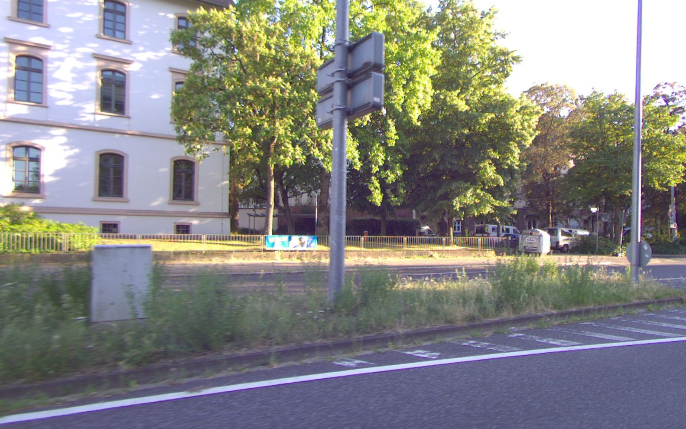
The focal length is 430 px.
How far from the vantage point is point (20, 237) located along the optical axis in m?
16.8

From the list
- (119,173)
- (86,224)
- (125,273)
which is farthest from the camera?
(119,173)

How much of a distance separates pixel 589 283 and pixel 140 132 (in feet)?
73.4

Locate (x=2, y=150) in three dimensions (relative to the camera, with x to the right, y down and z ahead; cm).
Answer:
(-1572, -283, 2077)

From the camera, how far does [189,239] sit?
2096 cm

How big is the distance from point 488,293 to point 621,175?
87.9 feet

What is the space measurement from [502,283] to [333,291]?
2.70 metres

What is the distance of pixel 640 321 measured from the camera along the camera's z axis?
635cm

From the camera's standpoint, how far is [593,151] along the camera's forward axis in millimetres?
28783

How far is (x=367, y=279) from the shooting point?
6201mm

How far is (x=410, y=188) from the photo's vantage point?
27.5 meters

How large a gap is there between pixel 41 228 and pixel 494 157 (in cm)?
2350

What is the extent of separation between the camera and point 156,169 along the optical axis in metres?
23.6

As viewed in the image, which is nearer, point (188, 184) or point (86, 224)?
point (86, 224)

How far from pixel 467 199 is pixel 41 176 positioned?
71.5 feet

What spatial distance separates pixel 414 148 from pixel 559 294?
64.0 ft

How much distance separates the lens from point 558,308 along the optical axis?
264 inches

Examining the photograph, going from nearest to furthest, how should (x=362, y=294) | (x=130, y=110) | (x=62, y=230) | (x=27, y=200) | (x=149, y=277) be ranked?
(x=149, y=277), (x=362, y=294), (x=62, y=230), (x=27, y=200), (x=130, y=110)

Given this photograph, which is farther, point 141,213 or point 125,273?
point 141,213

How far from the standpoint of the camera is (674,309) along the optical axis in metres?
7.28

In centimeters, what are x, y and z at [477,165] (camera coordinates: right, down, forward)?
(805, -279, 2510)

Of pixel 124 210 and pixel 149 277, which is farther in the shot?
pixel 124 210

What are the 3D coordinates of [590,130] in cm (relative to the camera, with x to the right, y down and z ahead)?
(1785, -582, 2986)
